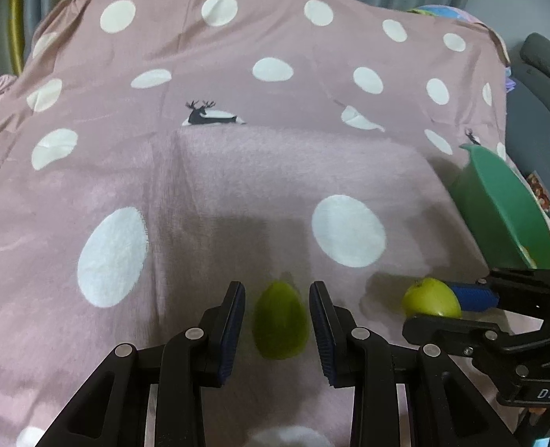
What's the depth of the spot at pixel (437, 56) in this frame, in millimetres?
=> 393
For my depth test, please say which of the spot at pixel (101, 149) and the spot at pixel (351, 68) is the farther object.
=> spot at pixel (351, 68)
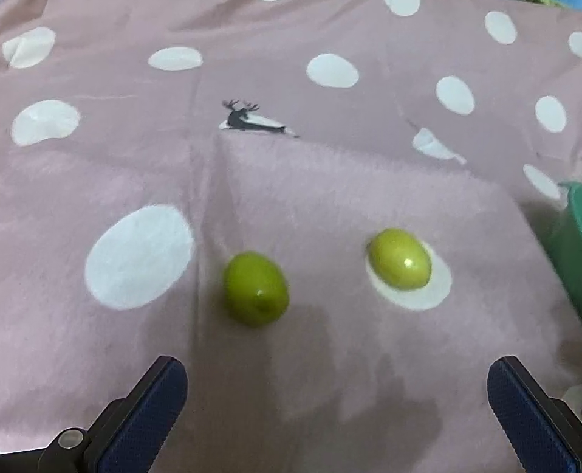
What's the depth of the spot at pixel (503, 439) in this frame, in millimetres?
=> 179
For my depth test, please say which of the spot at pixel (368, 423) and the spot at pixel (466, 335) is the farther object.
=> spot at pixel (466, 335)
